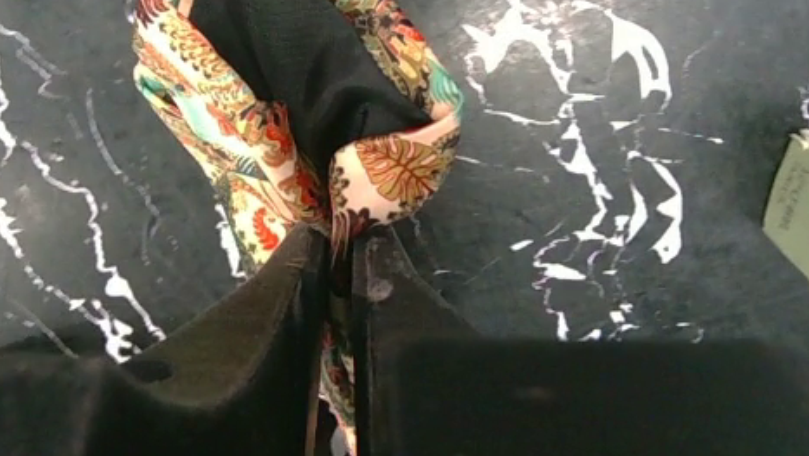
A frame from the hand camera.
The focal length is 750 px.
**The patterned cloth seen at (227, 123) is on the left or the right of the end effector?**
left

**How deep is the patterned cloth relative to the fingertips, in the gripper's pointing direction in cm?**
0.6

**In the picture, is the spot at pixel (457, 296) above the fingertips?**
no

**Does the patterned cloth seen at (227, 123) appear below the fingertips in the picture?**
no

